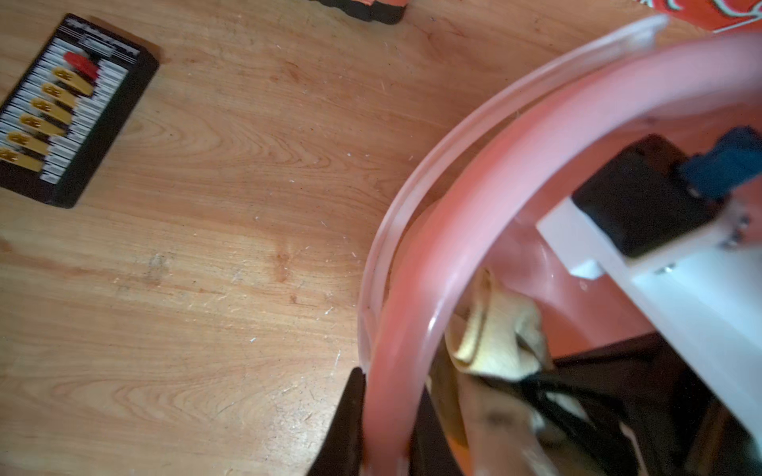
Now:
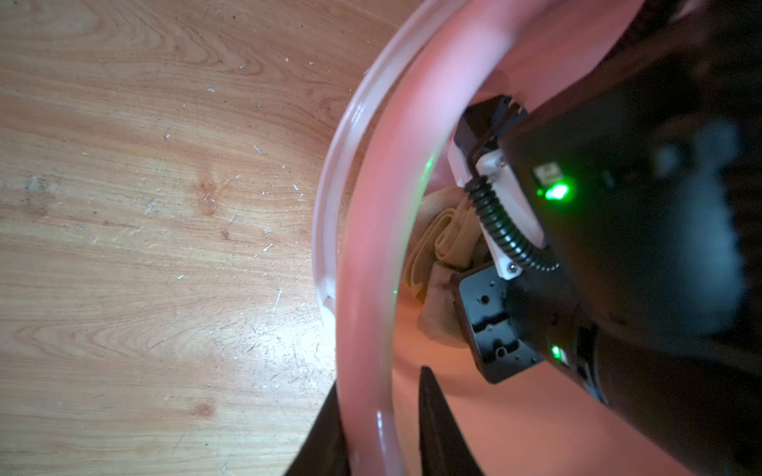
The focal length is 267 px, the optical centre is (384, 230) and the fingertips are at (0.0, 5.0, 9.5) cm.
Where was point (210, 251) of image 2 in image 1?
[280, 315]
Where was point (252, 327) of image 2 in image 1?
[311, 393]
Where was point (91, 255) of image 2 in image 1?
[185, 319]
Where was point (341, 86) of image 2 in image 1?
[391, 170]
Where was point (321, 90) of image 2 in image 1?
[375, 174]
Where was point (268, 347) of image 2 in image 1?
[325, 416]
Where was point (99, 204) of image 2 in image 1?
[199, 274]
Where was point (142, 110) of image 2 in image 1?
[240, 199]
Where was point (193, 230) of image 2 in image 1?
[267, 295]
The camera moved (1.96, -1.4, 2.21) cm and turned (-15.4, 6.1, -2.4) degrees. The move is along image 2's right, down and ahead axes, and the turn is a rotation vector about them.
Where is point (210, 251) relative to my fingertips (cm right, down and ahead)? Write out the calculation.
In image 1: (280, 315)
Lens distortion: small
With the camera's turn undone = (280, 315) rotated by (15.4, -6.1, 2.4) degrees = (249, 238)
Shift in x = 249 - 210 = 39 px
Pixels from centre = 249 - 384 = -135 px
Depth = (focal length × move right - pixels from centre × move ahead) / shift = (267 × 1.96 - (-135) × 2.21) / 39 = (523.32 - (-298.35)) / 39 = 821.67 / 39 = 21.1 cm
Right of the camera = (x - centre x) × depth / focal length = (210 - 384) × 21.1 / 267 = -13.8 cm
Down from the camera = (y - centre y) × depth / focal length = (251 - 230) × 21.1 / 267 = 1.7 cm
Offset = (right, down, depth) - fingertips = (-13.8, 1.7, 21.1) - (0.0, 5.0, 9.5) = (-13.8, -3.3, 11.6) cm
Between the fingers? no
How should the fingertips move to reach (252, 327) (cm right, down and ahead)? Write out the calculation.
In image 1: (311, 393)
Lens distortion: small
With the camera's turn undone = (311, 393) rotated by (15.4, -6.1, 2.4) degrees = (285, 307)
Shift in x = 285 - 252 = 33 px
Pixels from centre = 285 - 384 = -99 px
Depth = (focal length × move right - pixels from centre × move ahead) / shift = (267 × 1.96 - (-99) × 2.21) / 33 = (523.32 - (-218.79)) / 33 = 742.11 / 33 = 22.5 cm
Right of the camera ≈ -11.2 cm
Down from the camera ≈ 7.7 cm
Offset = (right, down, depth) - fingertips = (-11.2, 7.7, 22.5) - (0.0, 5.0, 9.5) = (-11.2, 2.7, 13.0) cm
Between the fingers? no
